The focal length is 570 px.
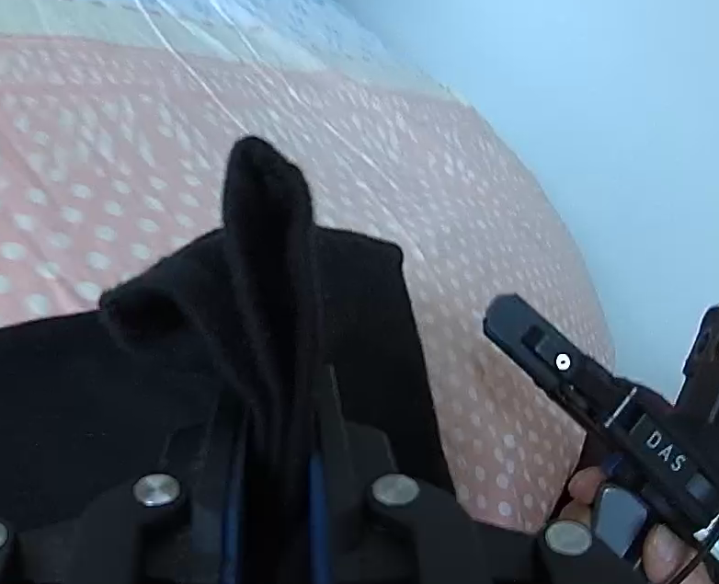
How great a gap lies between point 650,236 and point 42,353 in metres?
1.374

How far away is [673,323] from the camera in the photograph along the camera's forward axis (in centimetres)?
126.3

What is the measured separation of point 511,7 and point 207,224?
1.405 meters

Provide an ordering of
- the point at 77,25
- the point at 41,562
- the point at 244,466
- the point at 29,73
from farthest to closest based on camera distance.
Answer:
the point at 77,25 > the point at 29,73 > the point at 244,466 > the point at 41,562

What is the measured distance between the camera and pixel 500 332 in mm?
234

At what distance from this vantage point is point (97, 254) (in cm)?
25.1

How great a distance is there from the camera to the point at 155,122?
1.128 ft

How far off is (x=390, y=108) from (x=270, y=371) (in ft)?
1.884

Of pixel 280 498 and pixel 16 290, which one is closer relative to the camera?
pixel 280 498

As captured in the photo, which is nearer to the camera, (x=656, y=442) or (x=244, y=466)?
(x=244, y=466)

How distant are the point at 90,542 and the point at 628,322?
1470 mm

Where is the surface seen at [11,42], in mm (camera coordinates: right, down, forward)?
(-232, -167, 300)

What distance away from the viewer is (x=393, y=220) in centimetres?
45.1

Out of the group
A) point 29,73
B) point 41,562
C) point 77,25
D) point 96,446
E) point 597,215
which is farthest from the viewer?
point 597,215

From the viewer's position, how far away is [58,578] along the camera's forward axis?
6.0 centimetres

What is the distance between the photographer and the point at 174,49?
1.396 feet

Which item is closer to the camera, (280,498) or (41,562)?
(41,562)

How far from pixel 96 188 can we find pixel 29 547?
0.251 metres

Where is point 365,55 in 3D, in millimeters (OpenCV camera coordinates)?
(15, -323, 728)

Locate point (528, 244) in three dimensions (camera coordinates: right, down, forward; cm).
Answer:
(19.5, -5.1, 62.6)

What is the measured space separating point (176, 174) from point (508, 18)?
1378 mm

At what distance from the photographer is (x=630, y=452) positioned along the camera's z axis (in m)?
0.199

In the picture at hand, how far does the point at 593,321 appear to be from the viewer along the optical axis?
2.155 ft
